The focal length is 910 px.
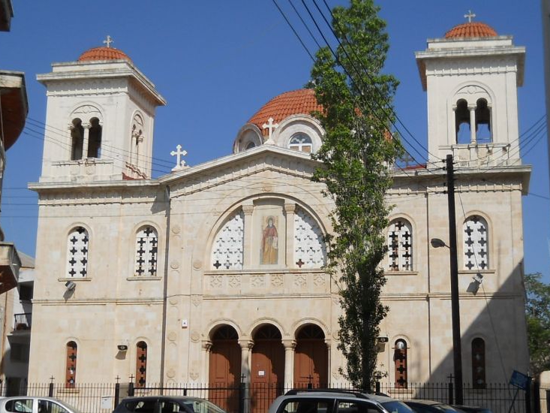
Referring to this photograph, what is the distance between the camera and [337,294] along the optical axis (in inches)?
1311

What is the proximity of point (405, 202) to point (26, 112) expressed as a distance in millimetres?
15719

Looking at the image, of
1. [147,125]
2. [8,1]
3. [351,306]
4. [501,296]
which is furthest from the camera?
[147,125]

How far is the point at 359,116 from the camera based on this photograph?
27588mm

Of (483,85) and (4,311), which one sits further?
(4,311)

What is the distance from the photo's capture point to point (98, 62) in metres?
37.3

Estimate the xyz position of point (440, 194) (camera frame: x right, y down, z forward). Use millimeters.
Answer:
(6162, -432, 33675)

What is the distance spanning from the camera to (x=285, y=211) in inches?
1371

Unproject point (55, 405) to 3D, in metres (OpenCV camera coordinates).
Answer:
(-5.38, 4.86, 22.21)

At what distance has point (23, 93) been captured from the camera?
21997 millimetres

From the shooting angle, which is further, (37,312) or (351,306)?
(37,312)

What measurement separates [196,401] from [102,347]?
1521 cm

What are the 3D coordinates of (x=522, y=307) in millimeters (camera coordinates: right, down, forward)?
(8740, 3562, 31982)

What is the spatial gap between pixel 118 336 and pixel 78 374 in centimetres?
209

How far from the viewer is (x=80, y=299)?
35.7 metres

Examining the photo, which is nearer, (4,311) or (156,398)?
(156,398)

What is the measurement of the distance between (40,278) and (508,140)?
749 inches

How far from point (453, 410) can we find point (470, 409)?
11.8ft

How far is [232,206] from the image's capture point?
35378mm

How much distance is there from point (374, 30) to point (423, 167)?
28.9 ft

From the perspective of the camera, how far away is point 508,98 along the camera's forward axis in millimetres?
34482

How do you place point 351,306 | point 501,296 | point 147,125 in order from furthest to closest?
1. point 147,125
2. point 501,296
3. point 351,306

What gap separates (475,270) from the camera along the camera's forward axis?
32.7 meters
